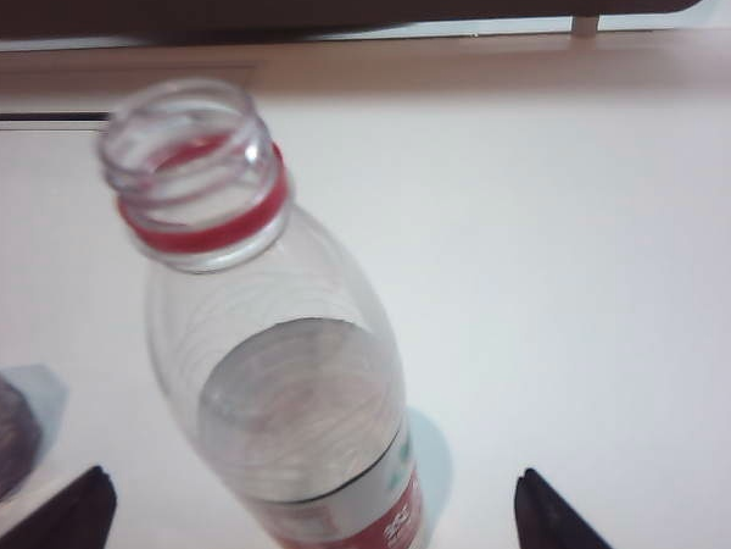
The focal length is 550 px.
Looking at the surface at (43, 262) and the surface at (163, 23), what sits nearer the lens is the surface at (43, 262).
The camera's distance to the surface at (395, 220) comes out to 15.7 in.
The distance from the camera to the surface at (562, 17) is 21.4 in.
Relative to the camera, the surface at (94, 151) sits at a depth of 20.0 in.
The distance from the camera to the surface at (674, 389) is 11.4 in.
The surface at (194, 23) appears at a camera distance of 23.0 in.
